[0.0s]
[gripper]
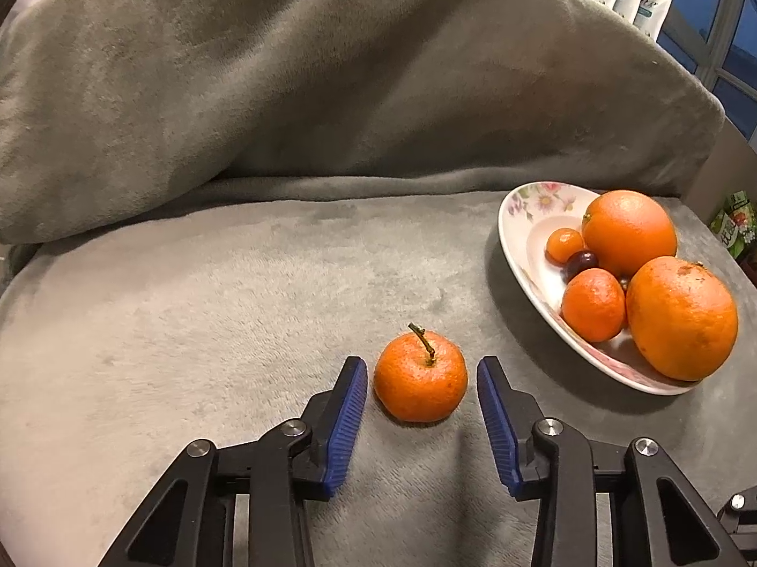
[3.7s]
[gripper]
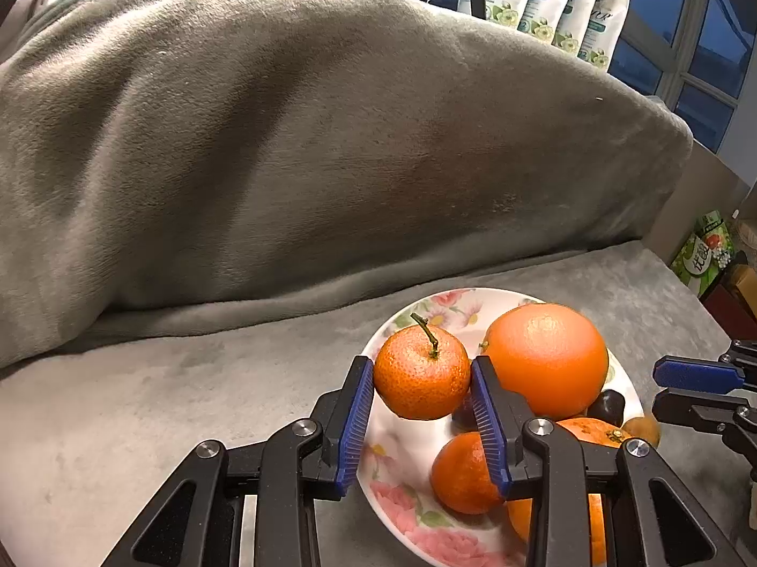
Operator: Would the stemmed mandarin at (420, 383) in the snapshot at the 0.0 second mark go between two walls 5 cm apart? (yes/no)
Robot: Yes.
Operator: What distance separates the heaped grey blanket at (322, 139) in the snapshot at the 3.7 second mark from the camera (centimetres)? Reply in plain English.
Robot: It's 14.8 cm away.
